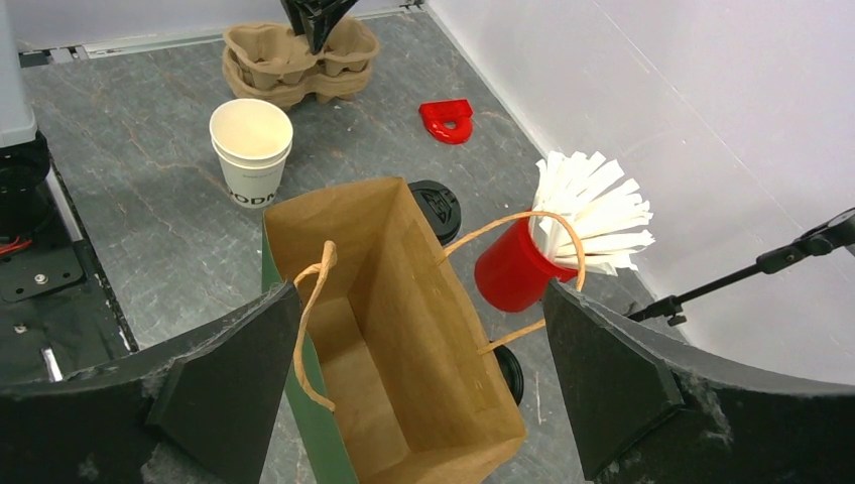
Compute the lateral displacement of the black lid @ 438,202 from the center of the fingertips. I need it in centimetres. 1.7 cm right
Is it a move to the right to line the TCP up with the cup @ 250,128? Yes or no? no
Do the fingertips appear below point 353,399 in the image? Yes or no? no
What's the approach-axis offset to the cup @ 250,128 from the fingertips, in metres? ~0.336 m
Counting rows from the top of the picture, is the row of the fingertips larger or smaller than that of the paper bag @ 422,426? smaller
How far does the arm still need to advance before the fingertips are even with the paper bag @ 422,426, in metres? ~0.055 m
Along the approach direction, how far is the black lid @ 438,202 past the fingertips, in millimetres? ~301 mm
